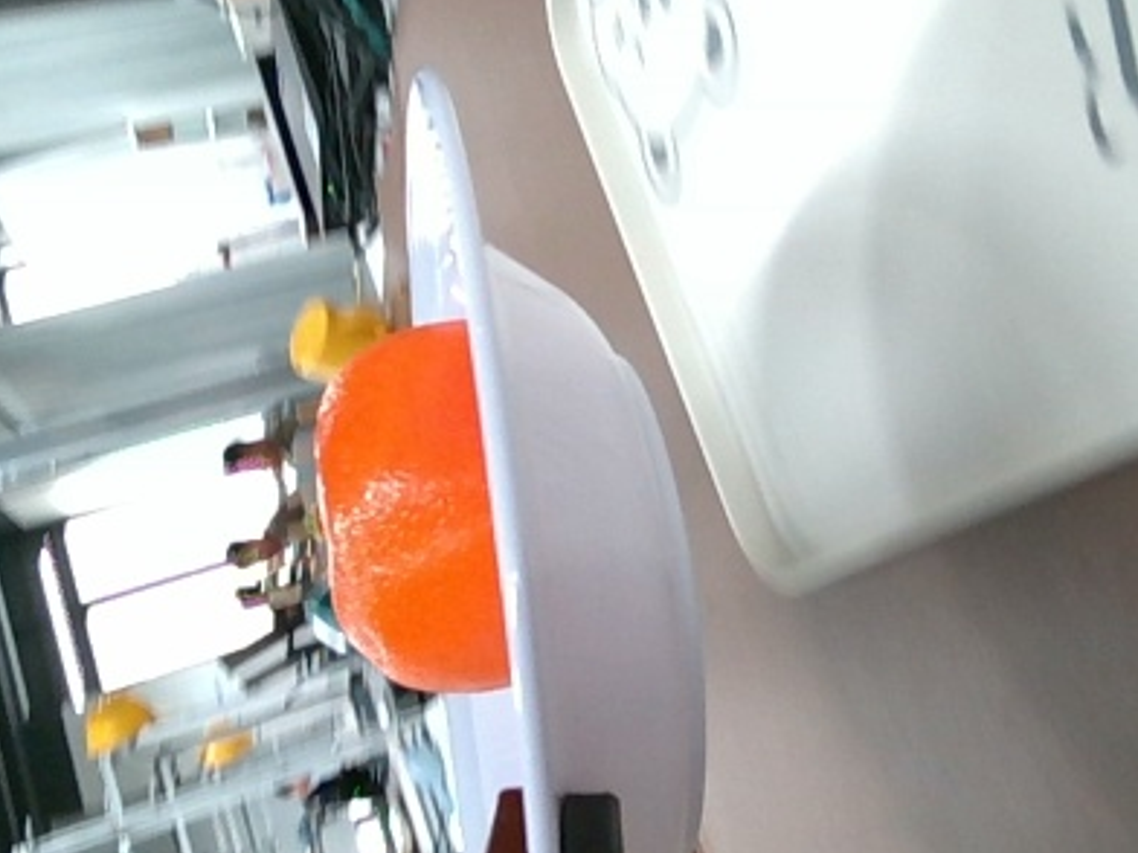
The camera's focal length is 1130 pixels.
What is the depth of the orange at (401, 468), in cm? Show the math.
Actual span ≈ 6.6 cm
Endpoints: (387, 338), (427, 690)
Span in the image = sqrt((427 - 387)^2 + (690 - 338)^2) = 354 px
Depth = focal length * actual span / span in the image = 1130 * 6.6 / 354 = 21.1 cm
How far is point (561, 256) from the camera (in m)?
0.60
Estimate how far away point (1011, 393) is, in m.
0.27
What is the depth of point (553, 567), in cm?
15.1
